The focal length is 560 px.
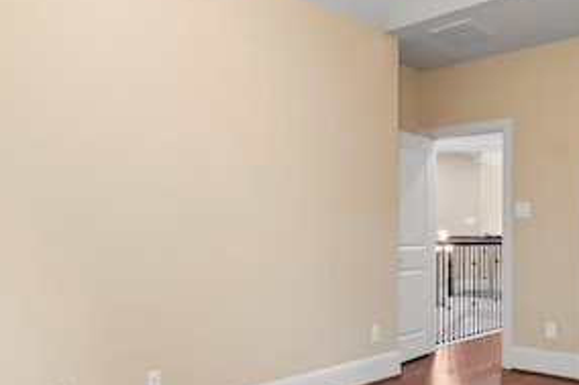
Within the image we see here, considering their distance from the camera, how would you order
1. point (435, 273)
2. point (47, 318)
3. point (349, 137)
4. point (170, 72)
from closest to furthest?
point (47, 318) < point (170, 72) < point (349, 137) < point (435, 273)

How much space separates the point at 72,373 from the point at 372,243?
2296 millimetres

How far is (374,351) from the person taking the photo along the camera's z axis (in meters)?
4.24

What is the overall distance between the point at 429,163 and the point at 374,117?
3.60 feet

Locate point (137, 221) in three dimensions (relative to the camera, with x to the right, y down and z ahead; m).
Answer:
(-0.78, 0.17, 3.12)

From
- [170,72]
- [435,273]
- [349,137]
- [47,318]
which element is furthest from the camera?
[435,273]

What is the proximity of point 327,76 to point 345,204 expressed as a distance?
3.04 ft

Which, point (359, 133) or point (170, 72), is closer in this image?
point (170, 72)

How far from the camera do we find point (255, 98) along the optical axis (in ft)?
12.0

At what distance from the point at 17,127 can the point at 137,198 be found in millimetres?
635

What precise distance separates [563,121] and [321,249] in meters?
2.21

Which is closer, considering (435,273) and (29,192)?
(29,192)

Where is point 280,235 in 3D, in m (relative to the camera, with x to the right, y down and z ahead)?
(-0.03, 0.29, 3.73)

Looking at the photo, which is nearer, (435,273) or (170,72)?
(170,72)

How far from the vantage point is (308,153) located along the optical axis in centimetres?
393

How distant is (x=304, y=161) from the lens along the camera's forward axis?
390 centimetres

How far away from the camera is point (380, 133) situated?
4434mm

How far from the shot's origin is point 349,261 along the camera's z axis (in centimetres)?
414

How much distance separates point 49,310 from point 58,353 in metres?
0.21

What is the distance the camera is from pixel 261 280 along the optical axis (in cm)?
361

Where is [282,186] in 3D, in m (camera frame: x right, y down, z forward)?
(-0.02, -0.03, 3.76)

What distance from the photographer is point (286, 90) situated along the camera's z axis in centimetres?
383

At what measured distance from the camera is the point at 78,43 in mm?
3010
